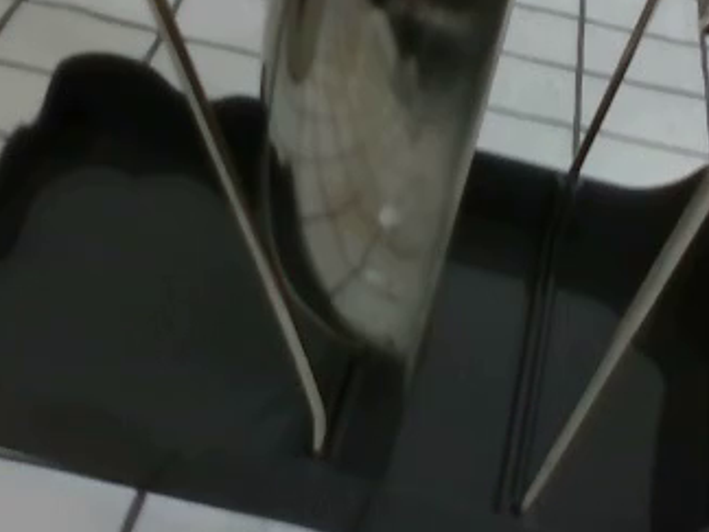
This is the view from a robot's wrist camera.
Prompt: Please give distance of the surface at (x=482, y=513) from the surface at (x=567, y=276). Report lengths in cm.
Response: 11.5 cm.

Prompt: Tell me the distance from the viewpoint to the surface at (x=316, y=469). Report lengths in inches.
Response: 11.4 in.

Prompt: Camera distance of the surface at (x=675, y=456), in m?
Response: 0.334 m.

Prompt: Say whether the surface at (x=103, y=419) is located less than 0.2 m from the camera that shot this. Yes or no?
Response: No.

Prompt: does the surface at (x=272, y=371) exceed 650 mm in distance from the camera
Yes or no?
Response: No.

